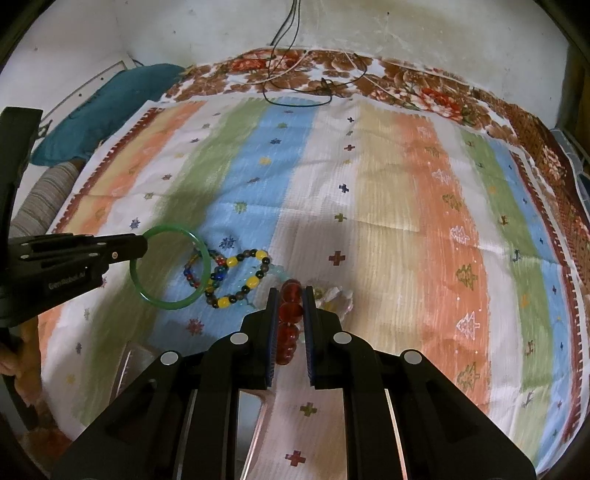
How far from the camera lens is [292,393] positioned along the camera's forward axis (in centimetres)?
18.8

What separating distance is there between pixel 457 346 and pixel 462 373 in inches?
1.38

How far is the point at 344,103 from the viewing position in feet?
1.586

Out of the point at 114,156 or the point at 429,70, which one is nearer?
the point at 114,156

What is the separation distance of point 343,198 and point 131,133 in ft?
2.243

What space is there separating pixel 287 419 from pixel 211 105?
0.706 meters

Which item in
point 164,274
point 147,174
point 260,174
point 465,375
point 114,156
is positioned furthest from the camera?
point 114,156

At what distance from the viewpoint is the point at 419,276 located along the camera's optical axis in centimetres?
24.6

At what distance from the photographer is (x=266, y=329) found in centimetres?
8.3

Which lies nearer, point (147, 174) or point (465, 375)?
point (465, 375)

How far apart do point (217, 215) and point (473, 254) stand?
1.259 feet

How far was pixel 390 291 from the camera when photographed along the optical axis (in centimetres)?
23.9

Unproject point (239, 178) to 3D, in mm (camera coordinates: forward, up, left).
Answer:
(355, 102, 90)

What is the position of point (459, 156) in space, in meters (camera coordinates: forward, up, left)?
(0.380, 0.187, -0.366)

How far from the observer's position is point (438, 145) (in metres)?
0.398

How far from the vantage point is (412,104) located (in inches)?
19.63

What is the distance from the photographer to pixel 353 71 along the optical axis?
569 millimetres

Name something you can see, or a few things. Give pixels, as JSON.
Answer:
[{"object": "yellow-and-dark bead bracelet", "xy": [236, 284]}, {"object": "teal cushion", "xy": [107, 107]}, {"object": "red bead bracelet", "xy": [290, 314]}]
